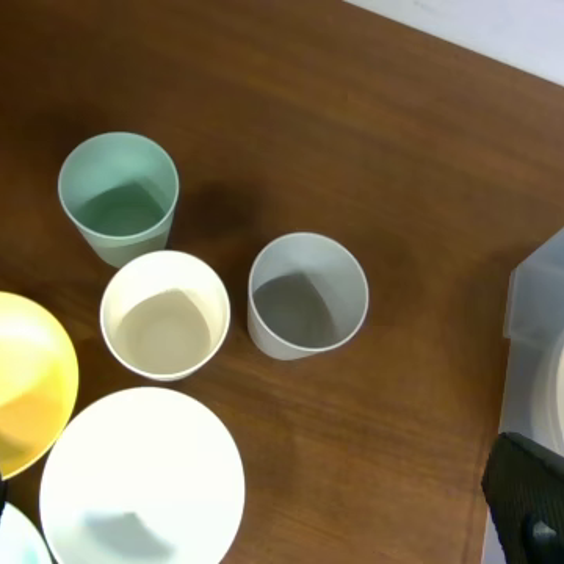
Input: Would turning the camera left swing it toward or away from the cup?
A. toward
B. away from
Output: A
Input: To tow the cup toward the nearer side edge of the picture, do you pull it left?
A. no
B. yes
Output: B
